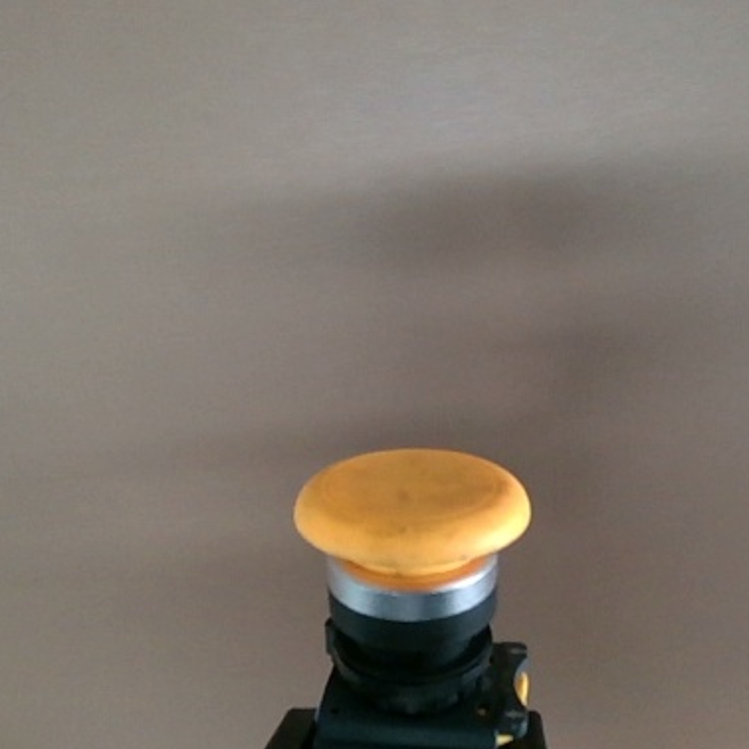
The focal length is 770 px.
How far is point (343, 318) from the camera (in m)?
0.305
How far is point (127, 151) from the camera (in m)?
0.283
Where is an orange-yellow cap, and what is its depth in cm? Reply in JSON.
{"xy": [403, 514], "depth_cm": 12.6}
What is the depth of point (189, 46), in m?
0.270
